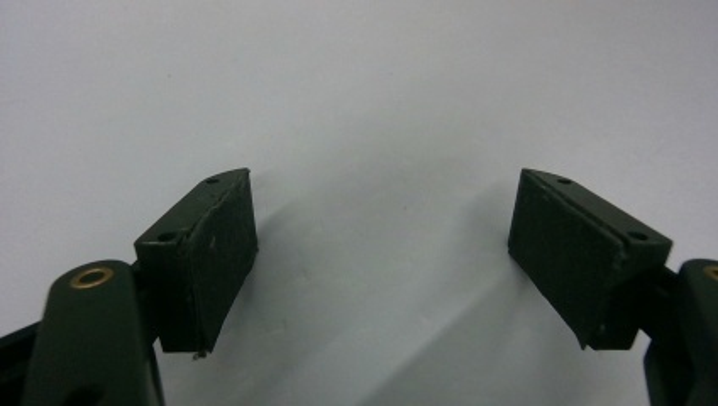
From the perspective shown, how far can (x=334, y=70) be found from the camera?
156 mm

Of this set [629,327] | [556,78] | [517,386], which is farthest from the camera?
[556,78]

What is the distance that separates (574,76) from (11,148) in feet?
0.753

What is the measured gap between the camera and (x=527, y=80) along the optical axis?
160 millimetres

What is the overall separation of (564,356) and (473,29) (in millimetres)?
140

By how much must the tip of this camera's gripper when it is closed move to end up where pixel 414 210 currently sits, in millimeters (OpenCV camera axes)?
(16, 7, 29)

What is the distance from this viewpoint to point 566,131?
0.491 feet

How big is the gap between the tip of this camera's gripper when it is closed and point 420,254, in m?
0.037

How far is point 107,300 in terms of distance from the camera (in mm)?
62

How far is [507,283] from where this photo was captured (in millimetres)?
127

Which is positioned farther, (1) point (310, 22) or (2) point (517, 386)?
(1) point (310, 22)

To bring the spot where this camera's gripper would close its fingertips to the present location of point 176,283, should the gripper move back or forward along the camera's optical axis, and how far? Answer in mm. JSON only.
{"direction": "back", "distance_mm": 34}

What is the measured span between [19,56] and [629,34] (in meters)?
0.267

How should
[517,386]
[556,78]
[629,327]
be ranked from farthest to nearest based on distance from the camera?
[556,78], [517,386], [629,327]

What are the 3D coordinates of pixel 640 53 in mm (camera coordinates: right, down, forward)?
(126, -67, 163)

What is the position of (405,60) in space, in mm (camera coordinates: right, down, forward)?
(20, -63, 161)

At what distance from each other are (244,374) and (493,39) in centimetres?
16.9

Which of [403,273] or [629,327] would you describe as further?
[403,273]

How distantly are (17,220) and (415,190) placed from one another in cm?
14.3

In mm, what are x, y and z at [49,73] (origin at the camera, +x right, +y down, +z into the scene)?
(-128, -54, 151)

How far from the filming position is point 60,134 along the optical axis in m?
0.142

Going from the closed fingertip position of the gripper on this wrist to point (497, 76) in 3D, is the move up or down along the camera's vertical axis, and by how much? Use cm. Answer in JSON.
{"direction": "up", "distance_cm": 5.1}

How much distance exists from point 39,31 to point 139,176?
8.8cm

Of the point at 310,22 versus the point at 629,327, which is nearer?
the point at 629,327

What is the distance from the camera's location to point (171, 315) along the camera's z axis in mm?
77

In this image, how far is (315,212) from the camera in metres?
0.136

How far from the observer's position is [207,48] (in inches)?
6.23
